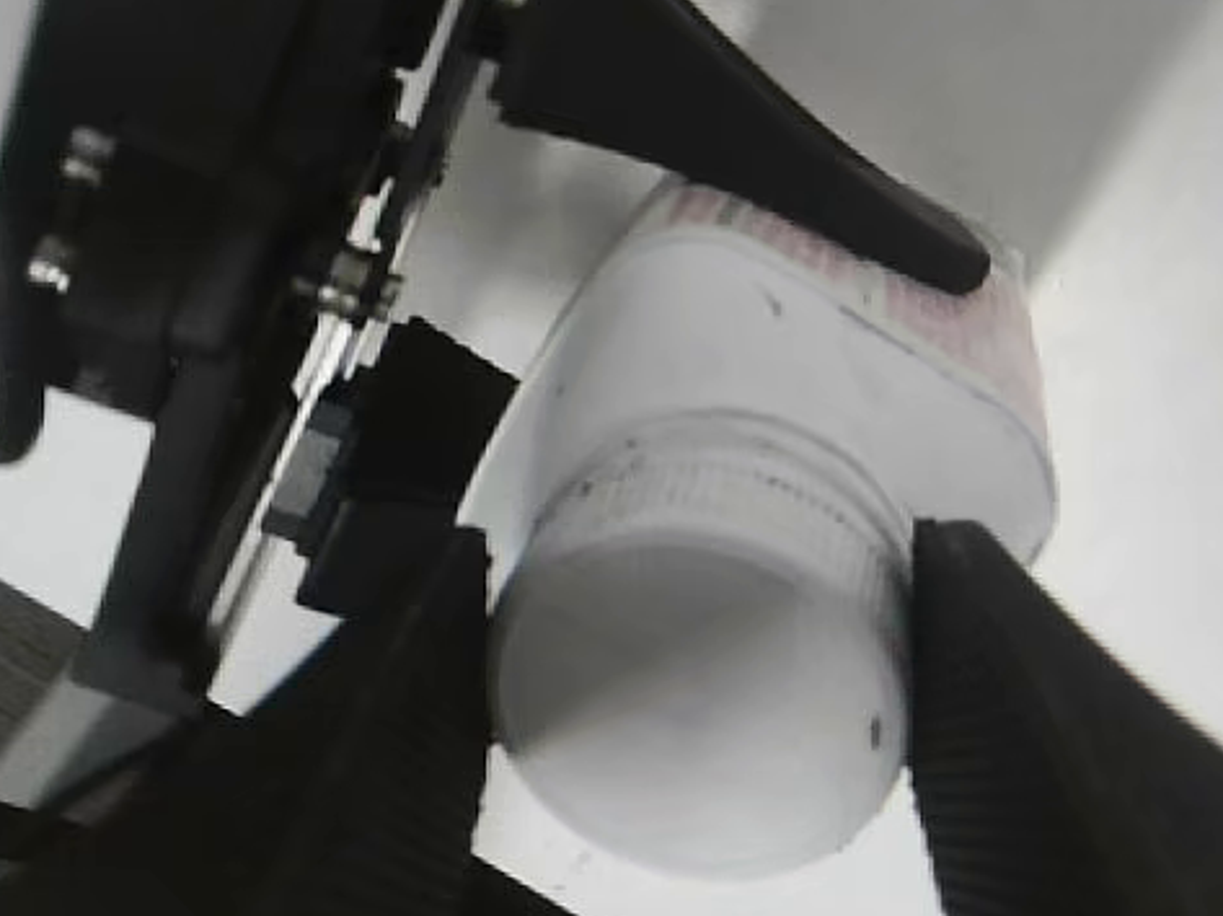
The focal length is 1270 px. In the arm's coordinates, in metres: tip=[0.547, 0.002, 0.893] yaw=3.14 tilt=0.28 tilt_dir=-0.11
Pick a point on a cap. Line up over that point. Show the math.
Cap: pixel (696, 687)
Where the gripper would land: (705, 617)
Error right in the picture ≈ 0.003 m
Error up in the picture ≈ 0.002 m
Picture right, in the arm's axes = (cos(yaw), sin(yaw)) = (cos(3.14), sin(3.14)) = (-1.000, 0.002)
Picture up, in the arm's axes = (-sin(yaw), cos(yaw)) = (-0.002, -1.000)
Move = error right × picture right + error up × picture up = 0.003 × (-1.000, 0.002) + 0.002 × (-0.002, -1.000) = (-0.003, -0.002) m
Target = tip + move = (0.547, 0.002) + (-0.003, -0.002) = (0.544, 0.000) m
Distance to move = √((-0.003)² + (-0.002)²) = 0.004 m
Already lined up (within 0.02 m)? 0.004 < 0.02, so yes
